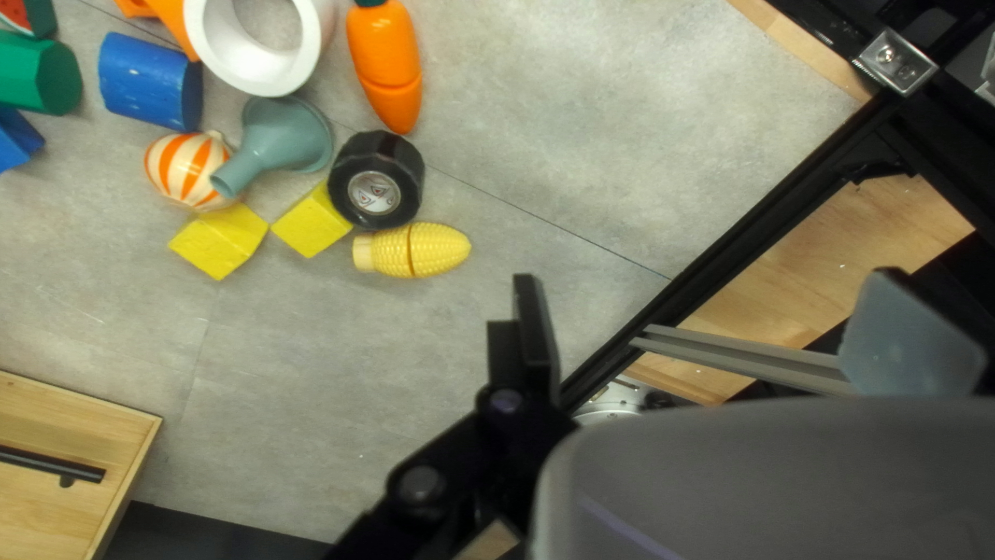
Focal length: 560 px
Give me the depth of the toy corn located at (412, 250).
It's about 0.362 m away.

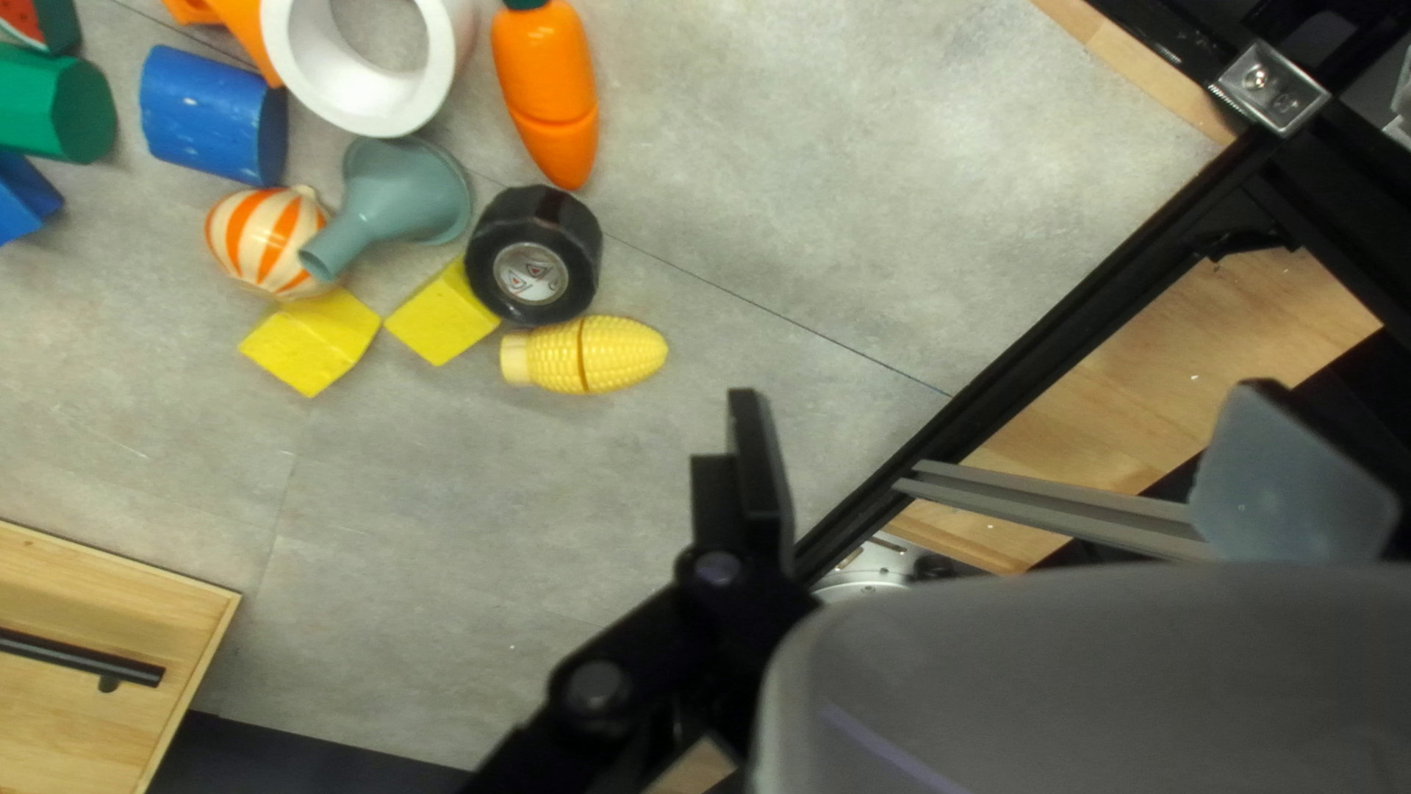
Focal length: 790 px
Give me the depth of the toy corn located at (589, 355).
It's about 0.367 m away.

